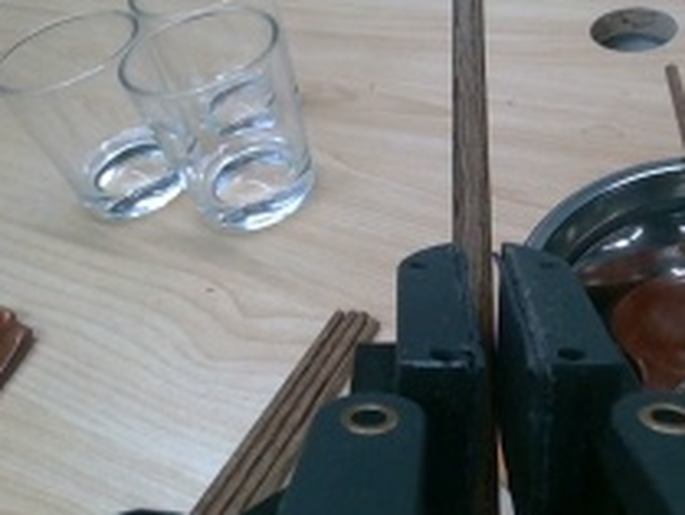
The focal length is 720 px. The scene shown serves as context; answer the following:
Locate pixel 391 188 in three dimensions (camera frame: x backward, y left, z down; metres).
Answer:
(-0.357, -0.026, -0.034)

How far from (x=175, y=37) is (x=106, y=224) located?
10.5 centimetres

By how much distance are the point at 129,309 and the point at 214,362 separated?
0.06m

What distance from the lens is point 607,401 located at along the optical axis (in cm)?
7.3

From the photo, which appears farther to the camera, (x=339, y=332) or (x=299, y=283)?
(x=299, y=283)

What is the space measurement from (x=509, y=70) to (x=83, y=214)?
25.0 centimetres

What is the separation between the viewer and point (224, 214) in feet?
1.17

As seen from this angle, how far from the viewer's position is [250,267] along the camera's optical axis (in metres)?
0.34

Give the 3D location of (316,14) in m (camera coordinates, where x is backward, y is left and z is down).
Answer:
(-0.505, 0.017, -0.170)

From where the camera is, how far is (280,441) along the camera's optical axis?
0.27 m

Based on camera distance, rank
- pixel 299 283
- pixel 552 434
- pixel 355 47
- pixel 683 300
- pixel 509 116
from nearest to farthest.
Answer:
pixel 552 434 < pixel 683 300 < pixel 299 283 < pixel 509 116 < pixel 355 47

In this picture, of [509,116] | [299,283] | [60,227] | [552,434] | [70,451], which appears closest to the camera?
[552,434]

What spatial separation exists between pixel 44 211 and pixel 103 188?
5.0 centimetres

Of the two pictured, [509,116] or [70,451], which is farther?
[509,116]

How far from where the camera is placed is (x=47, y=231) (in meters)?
0.40

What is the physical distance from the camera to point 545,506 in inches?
2.99

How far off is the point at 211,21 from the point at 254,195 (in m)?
0.09

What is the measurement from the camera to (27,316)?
35.5 cm

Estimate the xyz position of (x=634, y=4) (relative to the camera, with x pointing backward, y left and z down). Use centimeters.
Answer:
(-42.2, -18.0, -15.6)

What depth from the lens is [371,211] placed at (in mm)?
349

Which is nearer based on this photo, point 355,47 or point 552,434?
point 552,434

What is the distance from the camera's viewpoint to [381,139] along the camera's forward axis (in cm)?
38.6

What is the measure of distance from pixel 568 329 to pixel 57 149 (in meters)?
0.34
